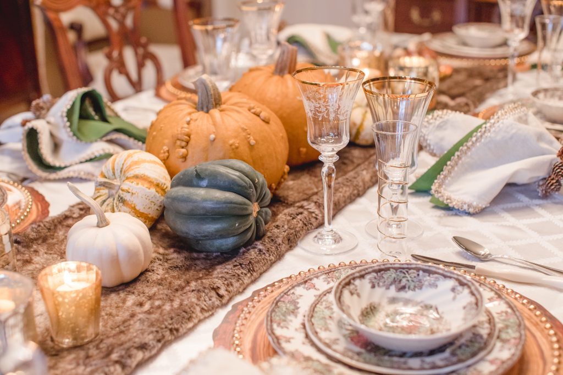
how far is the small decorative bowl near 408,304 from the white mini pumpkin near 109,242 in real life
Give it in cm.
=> Around 32.2 centimeters.
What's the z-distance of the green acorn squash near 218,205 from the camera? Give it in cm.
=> Around 101.6 centimeters.
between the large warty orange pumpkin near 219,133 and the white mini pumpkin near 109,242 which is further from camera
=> The large warty orange pumpkin.
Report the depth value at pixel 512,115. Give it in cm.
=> Around 119.7 centimeters.
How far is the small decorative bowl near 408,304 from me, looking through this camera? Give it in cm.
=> Around 86.7 centimeters.
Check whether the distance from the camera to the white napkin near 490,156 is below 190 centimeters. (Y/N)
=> Y.
